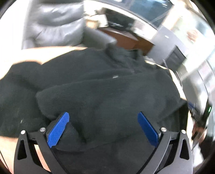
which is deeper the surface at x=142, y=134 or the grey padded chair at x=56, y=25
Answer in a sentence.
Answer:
Between the surface at x=142, y=134 and the grey padded chair at x=56, y=25, the more distant from the lens is the grey padded chair at x=56, y=25.
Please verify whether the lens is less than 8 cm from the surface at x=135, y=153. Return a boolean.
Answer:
False
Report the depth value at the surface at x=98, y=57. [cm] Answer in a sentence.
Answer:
The range from the camera to the surface at x=98, y=57 is 26.8 cm.
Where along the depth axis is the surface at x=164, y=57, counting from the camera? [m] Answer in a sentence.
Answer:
Measured from the camera, the surface at x=164, y=57 is 1.327 m away.
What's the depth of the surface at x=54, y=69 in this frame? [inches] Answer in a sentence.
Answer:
The depth of the surface at x=54, y=69 is 7.4 in.
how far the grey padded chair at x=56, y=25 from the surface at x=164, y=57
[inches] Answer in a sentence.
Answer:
The segment joining the grey padded chair at x=56, y=25 and the surface at x=164, y=57 has a length of 74.1 in.
